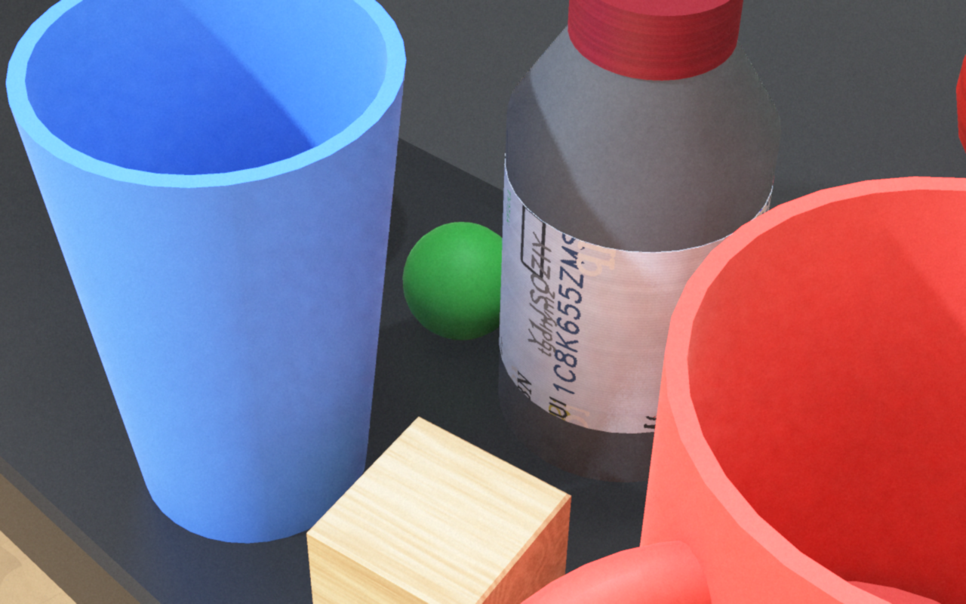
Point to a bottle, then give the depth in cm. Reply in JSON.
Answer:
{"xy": [619, 216], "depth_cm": 29.0}

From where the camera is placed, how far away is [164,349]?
281 mm

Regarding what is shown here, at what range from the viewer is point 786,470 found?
29.0 centimetres

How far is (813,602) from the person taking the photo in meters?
0.198

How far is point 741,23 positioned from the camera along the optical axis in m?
0.446

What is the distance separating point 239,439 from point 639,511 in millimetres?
84

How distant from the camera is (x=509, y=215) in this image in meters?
0.313

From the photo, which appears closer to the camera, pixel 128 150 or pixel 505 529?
pixel 505 529

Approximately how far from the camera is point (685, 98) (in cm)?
28.4

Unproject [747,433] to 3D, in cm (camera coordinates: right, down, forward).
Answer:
(4.4, 2.2, 27.6)

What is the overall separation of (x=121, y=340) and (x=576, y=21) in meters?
0.096

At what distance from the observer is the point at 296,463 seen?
1.017 feet

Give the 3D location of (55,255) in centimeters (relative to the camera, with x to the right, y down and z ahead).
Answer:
(-9.9, -1.1, 38.5)

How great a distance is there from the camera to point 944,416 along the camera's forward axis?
0.282 meters

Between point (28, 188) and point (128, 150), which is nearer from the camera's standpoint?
point (128, 150)

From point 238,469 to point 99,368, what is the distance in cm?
6.7

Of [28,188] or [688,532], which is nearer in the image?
[688,532]

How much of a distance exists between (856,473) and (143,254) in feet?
0.427
